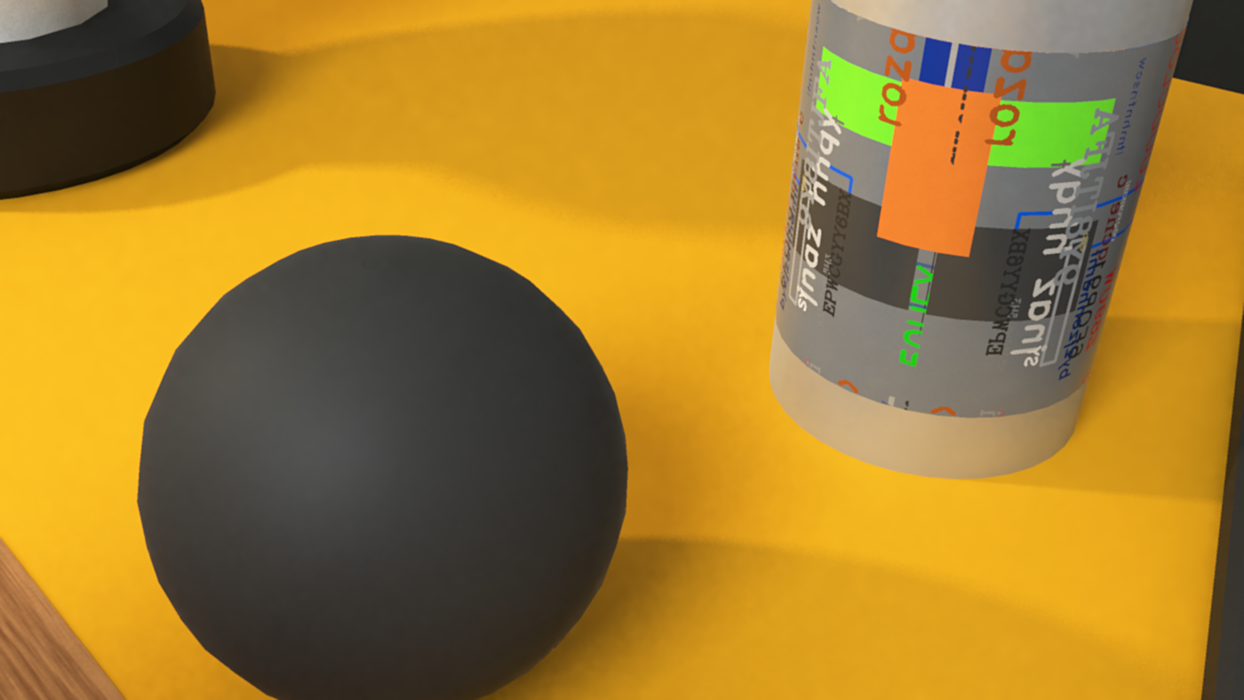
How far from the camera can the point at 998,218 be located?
0.739 feet

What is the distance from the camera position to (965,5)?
0.683ft

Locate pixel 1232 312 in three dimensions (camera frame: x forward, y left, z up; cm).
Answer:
(31.7, -15.1, 0.9)

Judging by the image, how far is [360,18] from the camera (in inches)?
19.06

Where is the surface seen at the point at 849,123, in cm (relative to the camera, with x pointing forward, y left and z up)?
(23.1, -4.1, 4.1)

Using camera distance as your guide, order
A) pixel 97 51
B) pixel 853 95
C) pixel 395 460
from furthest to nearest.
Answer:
pixel 97 51, pixel 853 95, pixel 395 460

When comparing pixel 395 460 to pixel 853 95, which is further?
pixel 853 95

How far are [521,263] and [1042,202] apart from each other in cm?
14.2

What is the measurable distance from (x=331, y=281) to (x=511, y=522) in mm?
40

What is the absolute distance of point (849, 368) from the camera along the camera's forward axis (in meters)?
0.252

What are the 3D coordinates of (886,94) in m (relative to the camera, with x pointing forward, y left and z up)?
(0.223, -0.046, 0.044)

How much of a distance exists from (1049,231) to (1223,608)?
0.228 feet

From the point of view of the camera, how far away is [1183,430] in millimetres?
273

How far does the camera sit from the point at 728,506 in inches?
9.69

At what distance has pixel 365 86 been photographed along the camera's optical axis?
16.73 inches

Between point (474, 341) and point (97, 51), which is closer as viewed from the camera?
point (474, 341)

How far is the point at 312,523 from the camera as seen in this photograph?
0.518 ft

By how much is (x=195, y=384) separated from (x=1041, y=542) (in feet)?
0.512

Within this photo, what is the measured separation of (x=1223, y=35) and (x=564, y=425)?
4.891ft

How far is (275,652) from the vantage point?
6.52 inches

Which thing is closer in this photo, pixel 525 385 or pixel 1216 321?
pixel 525 385

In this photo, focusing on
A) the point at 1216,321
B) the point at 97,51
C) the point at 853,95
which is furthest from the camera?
the point at 97,51

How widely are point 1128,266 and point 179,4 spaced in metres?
0.279
